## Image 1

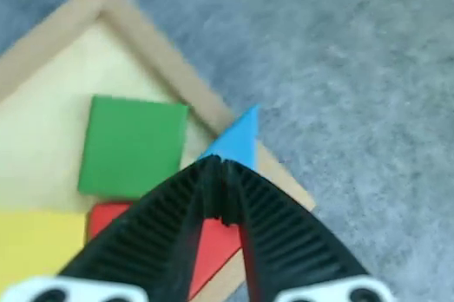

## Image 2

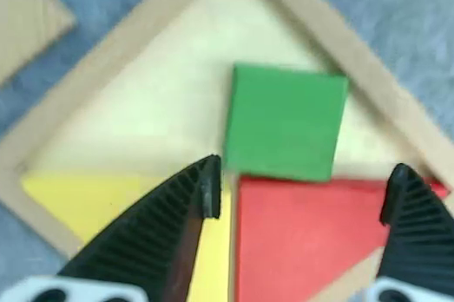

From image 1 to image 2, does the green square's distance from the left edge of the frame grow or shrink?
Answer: Grow.
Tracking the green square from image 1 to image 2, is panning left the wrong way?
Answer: Yes.
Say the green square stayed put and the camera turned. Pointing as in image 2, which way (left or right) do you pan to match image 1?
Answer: Right.
